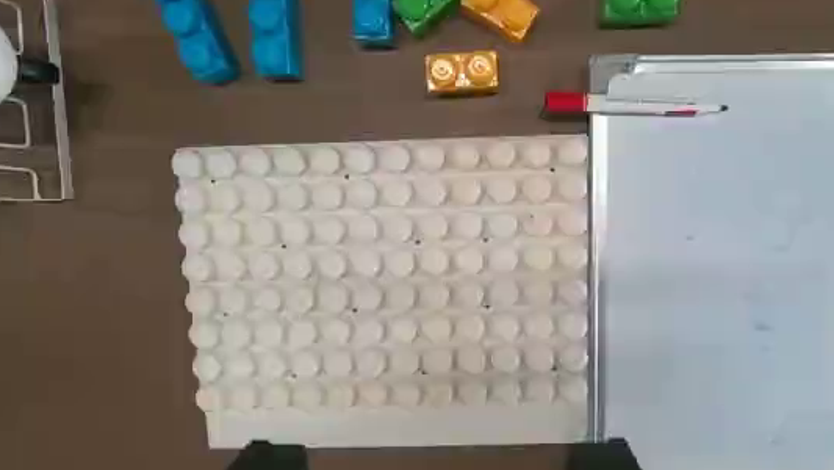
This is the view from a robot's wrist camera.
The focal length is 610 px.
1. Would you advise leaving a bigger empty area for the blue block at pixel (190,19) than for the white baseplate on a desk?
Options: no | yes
no
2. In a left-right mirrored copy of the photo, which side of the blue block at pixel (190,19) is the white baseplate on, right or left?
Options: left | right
left
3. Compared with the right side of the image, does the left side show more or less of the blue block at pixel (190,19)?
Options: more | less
more
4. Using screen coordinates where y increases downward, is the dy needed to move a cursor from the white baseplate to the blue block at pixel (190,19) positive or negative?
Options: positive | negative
negative
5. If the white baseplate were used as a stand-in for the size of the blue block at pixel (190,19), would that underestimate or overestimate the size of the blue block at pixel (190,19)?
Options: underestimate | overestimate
overestimate
